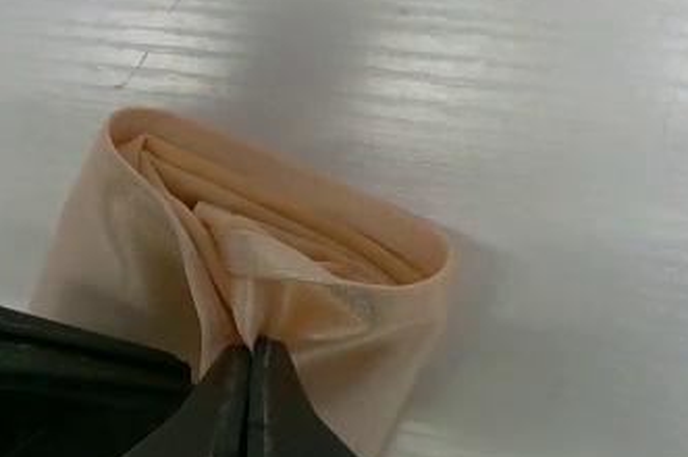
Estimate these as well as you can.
In the pointing direction, the distance still to close between the jaws and the layered napkin at pixel [200, 246] is 2.1 cm.
